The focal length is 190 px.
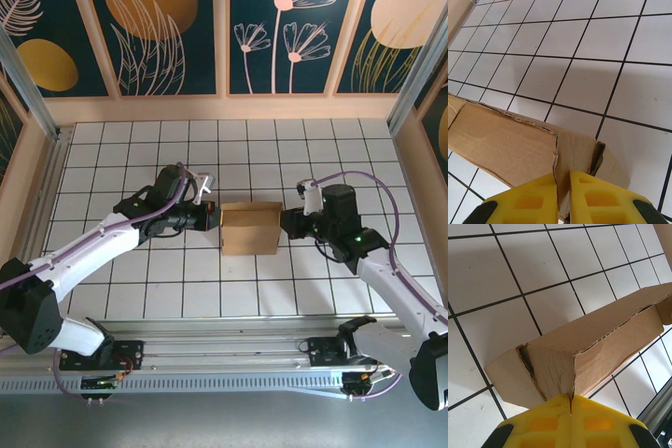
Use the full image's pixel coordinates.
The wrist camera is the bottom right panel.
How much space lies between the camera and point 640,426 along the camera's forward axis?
2.41 inches

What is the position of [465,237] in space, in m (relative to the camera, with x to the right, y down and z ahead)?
(-0.131, -0.137, 0.259)

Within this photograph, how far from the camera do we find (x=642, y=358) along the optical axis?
0.405 m

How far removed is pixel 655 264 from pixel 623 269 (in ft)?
0.486

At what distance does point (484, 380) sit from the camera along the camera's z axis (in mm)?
238

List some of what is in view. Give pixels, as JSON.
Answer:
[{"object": "paper box", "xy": [603, 340]}]

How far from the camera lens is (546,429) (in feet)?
0.238

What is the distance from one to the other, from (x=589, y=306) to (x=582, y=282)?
0.049 metres

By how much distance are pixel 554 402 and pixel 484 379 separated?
18.5 centimetres

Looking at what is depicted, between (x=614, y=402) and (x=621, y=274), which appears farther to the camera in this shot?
(x=621, y=274)

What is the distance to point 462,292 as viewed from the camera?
24.4 centimetres

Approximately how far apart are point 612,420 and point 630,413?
33.6 centimetres

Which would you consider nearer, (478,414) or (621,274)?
(478,414)

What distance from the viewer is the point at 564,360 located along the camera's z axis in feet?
0.266

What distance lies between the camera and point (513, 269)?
287 millimetres

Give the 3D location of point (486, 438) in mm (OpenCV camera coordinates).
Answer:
(-91, 126, 227)

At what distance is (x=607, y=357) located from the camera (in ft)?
0.468
